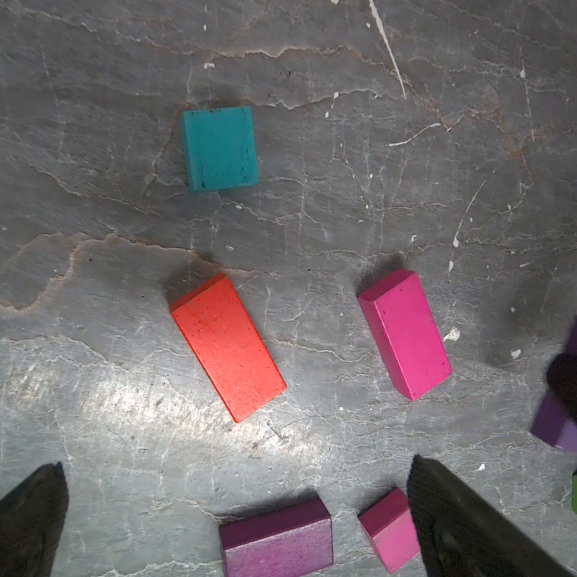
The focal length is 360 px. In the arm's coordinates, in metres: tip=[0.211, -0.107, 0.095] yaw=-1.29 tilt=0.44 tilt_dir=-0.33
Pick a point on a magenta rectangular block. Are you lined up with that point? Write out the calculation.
Magenta rectangular block: at (404, 336)
Where the gripper would land: (193, 374)
Error right in the picture ≈ 0.107 m
Error up in the picture ≈ 0.014 m
Picture right, in the arm's axes = (cos(yaw), sin(yaw)) = (cos(-1.29), sin(-1.29)) = (0.277, -0.961)
Picture up, in the arm's axes = (-sin(yaw), cos(yaw)) = (0.961, 0.277)
Move = error right · picture right + error up · picture up = 0.107 · (0.277, -0.961) + 0.014 · (0.961, 0.277) = (0.043, -0.099) m
New position = tip + move = (0.211, -0.107) + (0.043, -0.099) = (0.254, -0.206) m
Length of the move = √(0.043² + (-0.099)²) = 0.108 m
Lined up (within 0.02 m)? 0.108 ≥ 0.02, so no
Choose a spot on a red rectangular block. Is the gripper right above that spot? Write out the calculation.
Red rectangular block: at (226, 347)
Where the gripper would land: (193, 374)
Error right in the picture ≈ 0.013 m
Error up in the picture ≈ 0.016 m
Picture right, in the arm's axes = (cos(yaw), sin(yaw)) = (cos(-1.29), sin(-1.29)) = (0.277, -0.961)
Picture up, in the arm's axes = (-sin(yaw), cos(yaw)) = (0.961, 0.277)
Move = error right · picture right + error up · picture up = 0.013 · (0.277, -0.961) + 0.016 · (0.961, 0.277) = (0.019, -0.008) m
New position = tip + move = (0.211, -0.107) + (0.019, -0.008) = (0.230, -0.115) m
Length of the move = √(0.019² + (-0.008)²) = 0.021 m
Lined up (within 0.02 m)? 0.021 ≥ 0.02, so no
